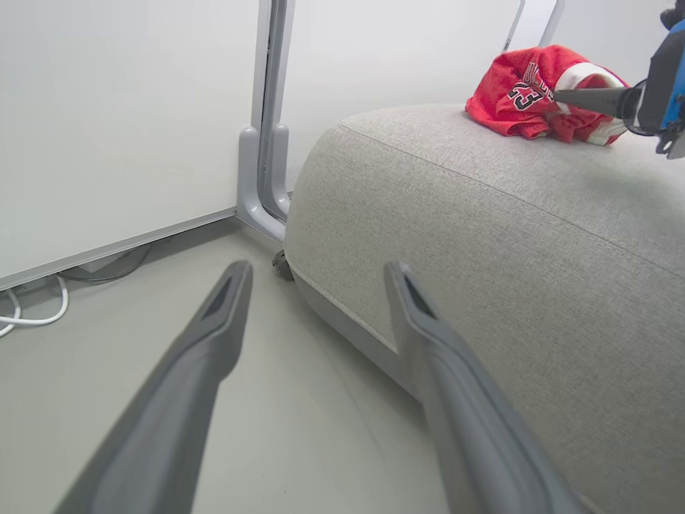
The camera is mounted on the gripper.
The straight-line distance between the grey post at [262, 143] and the spot at [59, 407] is 529 mm.
The straight-line distance between the spot at [505, 332] and the spot at [519, 143] is 201 mm.
The straight-line distance between the spot at [232, 288] and the spot at [581, 82] is 404 mm.
The straight-line distance between the spot at [263, 173] and the spot at [297, 455] is 523 mm.
Of the grey post at [262, 143] and the spot at [581, 82], the one in front from the camera's view is the spot at [581, 82].
